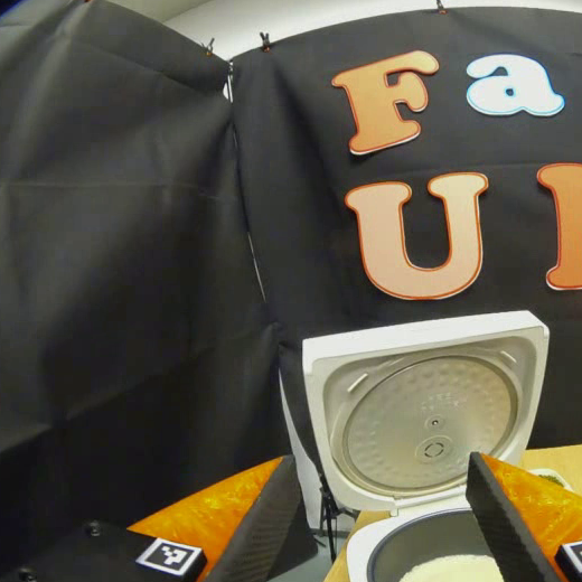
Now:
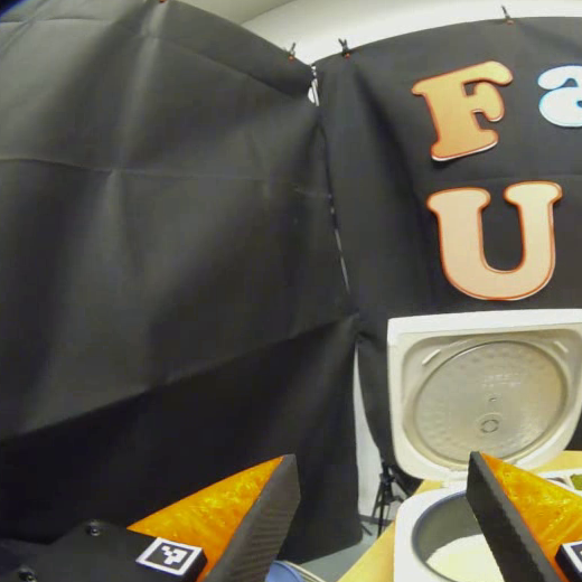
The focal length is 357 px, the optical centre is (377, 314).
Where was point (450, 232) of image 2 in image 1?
[370, 230]
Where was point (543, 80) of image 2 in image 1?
[471, 68]
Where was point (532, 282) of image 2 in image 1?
[459, 279]
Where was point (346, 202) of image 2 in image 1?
[256, 203]
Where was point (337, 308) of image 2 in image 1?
[253, 318]
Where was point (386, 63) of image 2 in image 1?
[307, 55]
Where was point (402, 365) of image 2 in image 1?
[324, 395]
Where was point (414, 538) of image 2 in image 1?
[370, 575]
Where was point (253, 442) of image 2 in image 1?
[178, 474]
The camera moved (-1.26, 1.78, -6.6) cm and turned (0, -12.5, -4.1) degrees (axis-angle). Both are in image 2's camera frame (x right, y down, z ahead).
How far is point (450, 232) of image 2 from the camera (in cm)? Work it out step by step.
Same point in image 1: (370, 230)
Lens distortion: too large to triangulate
Depth by eye ≈ 89.3 cm
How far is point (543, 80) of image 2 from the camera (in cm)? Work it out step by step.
Same point in image 1: (471, 68)
Lens distortion: too large to triangulate
Depth by eye ≈ 67.1 cm
